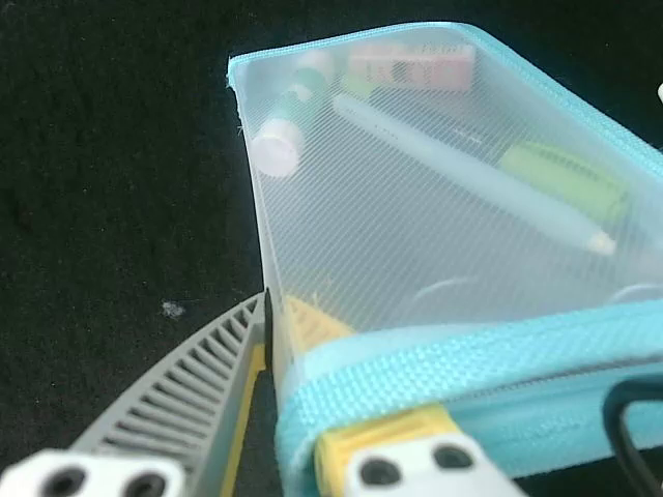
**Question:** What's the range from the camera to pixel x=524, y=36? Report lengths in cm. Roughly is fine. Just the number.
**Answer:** 32

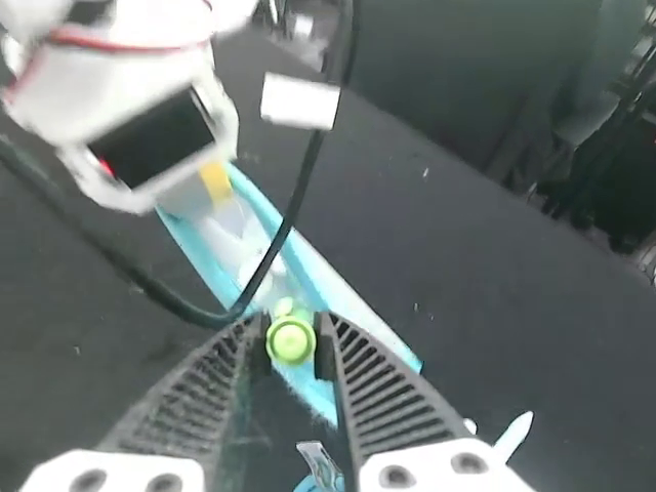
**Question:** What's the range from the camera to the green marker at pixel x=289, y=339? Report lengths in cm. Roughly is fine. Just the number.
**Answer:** 12

